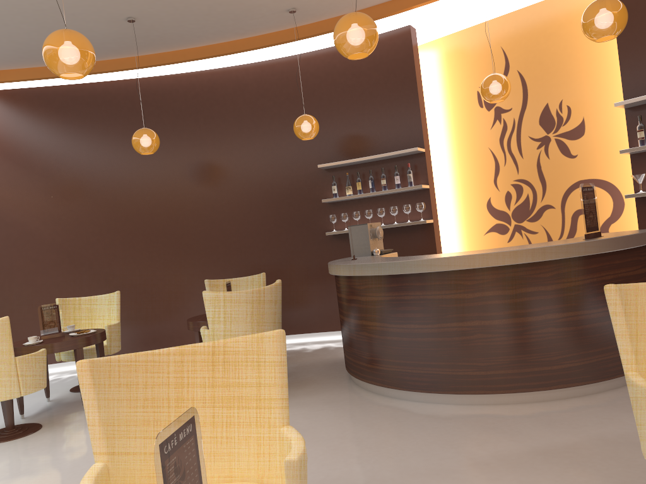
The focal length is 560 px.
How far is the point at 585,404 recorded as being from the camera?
3817mm

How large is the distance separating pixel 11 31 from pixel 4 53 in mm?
714

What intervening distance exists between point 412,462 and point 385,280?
1.52 metres

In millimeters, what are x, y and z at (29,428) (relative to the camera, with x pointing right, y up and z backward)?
(-2528, -1605, -4817)

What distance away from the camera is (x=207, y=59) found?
7412 millimetres

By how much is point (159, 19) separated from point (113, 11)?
526mm

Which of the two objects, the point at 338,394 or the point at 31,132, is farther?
the point at 31,132

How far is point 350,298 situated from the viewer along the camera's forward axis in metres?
4.81

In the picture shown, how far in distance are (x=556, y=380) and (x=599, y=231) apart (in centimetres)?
120

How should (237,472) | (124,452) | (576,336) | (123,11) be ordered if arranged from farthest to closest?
(123,11) > (576,336) > (237,472) > (124,452)

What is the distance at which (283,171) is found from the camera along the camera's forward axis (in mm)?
7485

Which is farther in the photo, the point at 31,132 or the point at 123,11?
the point at 31,132

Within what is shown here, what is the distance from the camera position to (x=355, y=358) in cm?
485

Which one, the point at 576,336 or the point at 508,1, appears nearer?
the point at 576,336

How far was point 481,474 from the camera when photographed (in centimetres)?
294

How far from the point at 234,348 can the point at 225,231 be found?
219 inches

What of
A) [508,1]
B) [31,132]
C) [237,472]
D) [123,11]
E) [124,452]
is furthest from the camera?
[31,132]

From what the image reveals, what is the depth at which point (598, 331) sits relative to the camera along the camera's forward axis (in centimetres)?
399

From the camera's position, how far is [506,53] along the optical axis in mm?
6858

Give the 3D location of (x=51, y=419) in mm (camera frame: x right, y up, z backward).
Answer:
(-2456, -1606, -5059)

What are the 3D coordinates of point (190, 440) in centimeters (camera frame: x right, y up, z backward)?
(-27, -41, -114)

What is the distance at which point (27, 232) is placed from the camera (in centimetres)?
743

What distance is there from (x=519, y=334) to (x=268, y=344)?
8.08 ft
